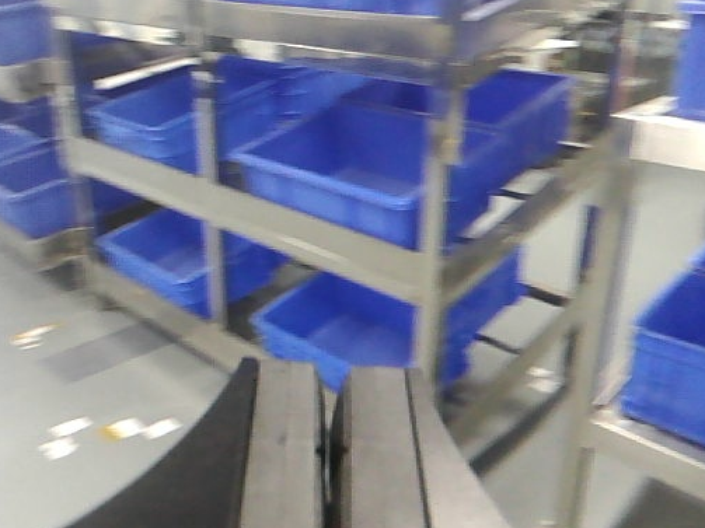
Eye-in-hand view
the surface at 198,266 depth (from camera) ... 7.1 ft
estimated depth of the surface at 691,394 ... 3.7 ft
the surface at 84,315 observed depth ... 7.2 ft
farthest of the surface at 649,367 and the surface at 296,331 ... the surface at 296,331
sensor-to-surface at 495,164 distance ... 4.6 ft
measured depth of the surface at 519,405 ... 6.0 ft
